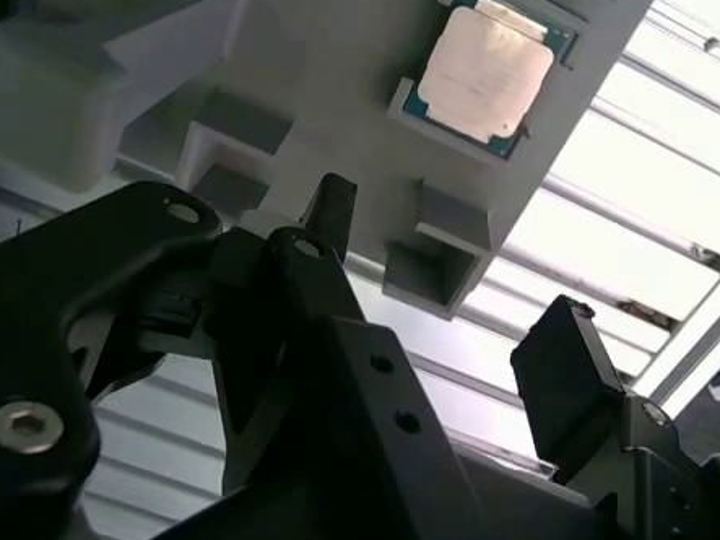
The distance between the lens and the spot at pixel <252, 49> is 26.7 cm.
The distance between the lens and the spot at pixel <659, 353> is 32.7 cm.
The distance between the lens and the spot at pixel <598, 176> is 28.3 cm.
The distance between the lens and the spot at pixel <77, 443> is 6.3 cm.
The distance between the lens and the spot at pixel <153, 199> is 10.8 cm.
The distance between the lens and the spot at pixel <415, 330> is 33.4 cm.
